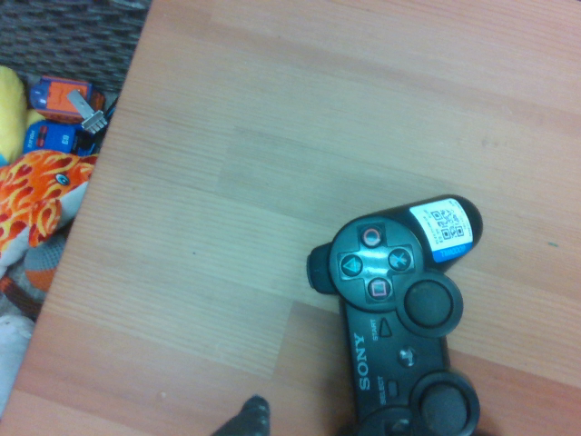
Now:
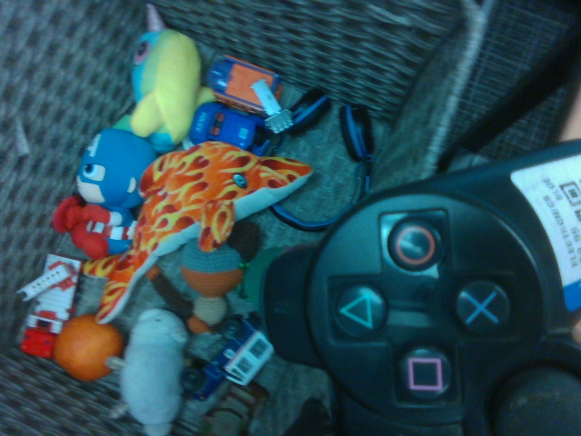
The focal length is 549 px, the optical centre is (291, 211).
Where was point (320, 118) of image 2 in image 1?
hidden
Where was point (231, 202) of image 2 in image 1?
[57, 199]
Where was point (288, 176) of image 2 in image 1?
hidden
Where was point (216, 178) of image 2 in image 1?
[40, 181]
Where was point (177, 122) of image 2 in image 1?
[5, 142]
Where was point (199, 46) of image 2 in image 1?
[23, 75]
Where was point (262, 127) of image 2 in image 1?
[82, 131]
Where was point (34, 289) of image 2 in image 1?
out of view
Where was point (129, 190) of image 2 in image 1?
out of view
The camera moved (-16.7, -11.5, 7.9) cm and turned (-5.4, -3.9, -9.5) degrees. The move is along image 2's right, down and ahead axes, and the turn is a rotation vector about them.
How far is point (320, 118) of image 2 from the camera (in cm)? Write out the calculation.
Match in image 1: hidden, so can't triangulate
Depth: about 68.7 cm
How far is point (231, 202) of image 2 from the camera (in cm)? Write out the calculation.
Match in image 1: (57, 199)
Lens distortion: small
Without the rotation = (57, 199) rotated by (5.4, 3.9, 9.5) degrees = (107, 113)
Shift in x = 107 - 231 = -124 px
Pixels from centre = 107 - 291 = -184 px
Depth = (focal length * move right - pixels from centre * move ahead) / shift = (549 * (-16.7) - (-184) * 7.9) / (-124) = (-9168.3 - (-1453.6)) / (-124) = -7714.7 / (-124) = 62.2 cm
